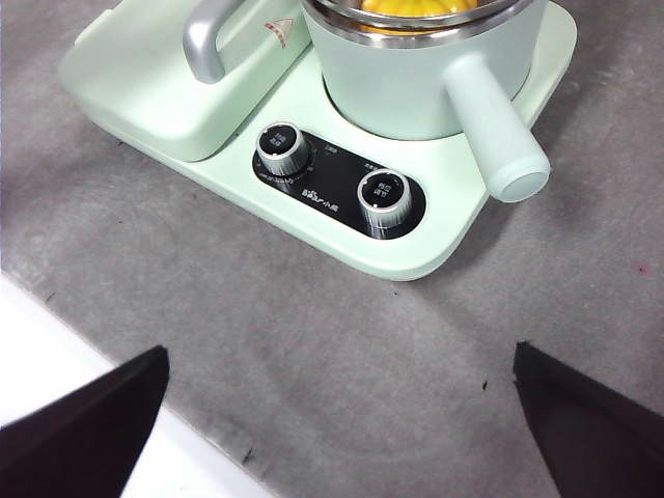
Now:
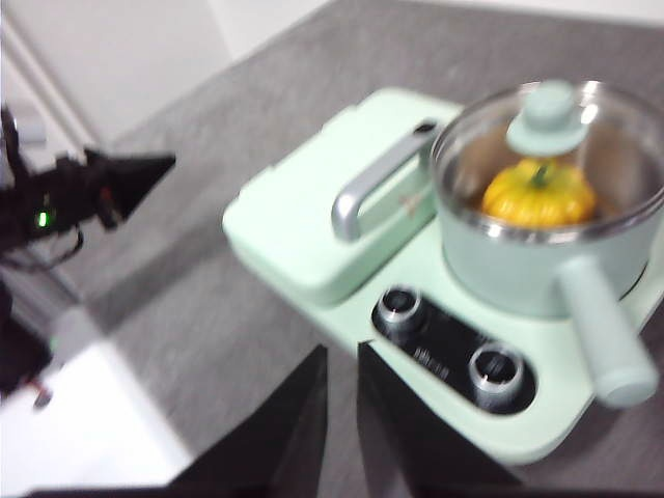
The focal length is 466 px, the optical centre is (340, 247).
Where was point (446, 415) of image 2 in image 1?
[339, 248]
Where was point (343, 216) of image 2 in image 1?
[198, 47]
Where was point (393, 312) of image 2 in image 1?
[274, 156]
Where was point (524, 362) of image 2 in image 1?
[411, 182]
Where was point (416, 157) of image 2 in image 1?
out of view
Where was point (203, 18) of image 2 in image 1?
out of view
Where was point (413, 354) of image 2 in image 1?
[299, 197]
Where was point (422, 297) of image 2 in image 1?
[303, 132]
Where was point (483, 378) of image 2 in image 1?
[372, 206]
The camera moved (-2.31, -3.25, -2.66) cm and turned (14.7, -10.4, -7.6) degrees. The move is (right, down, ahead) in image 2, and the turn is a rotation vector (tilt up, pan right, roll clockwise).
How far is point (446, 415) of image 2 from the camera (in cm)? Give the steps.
Match in image 1: (339, 248)
Lens distortion: small
Corrected for the turn = (339, 248) rotated by (-14.7, 10.4, 7.6) degrees = (418, 377)
Disparity in y = 377 - 415 = -38 px
Pixels from centre = 377 - 247 = 130 px
Depth = (focal length × move down - pixels from centre × move ahead) / disparity = (466 × (-3.25) - 130 × (-2.66)) / (-38) = (-1514.5 - (-345.8)) / (-38) = -1168.7 / (-38) = 30.8 cm
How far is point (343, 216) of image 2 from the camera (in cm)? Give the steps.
Match in image 1: (198, 47)
Lens distortion: small
Corrected for the turn = (198, 47) rotated by (-14.7, 10.4, 7.6) degrees = (311, 171)
Disparity in y = 171 - 216 = -45 px
Pixels from centre = 171 - 247 = -76 px
Depth = (focal length × move down - pixels from centre × move ahead) / disparity = (466 × (-3.25) - (-76) × (-2.66)) / (-45) = (-1514.5 - 202.16) / (-45) = -1716.66 / (-45) = 38.1 cm
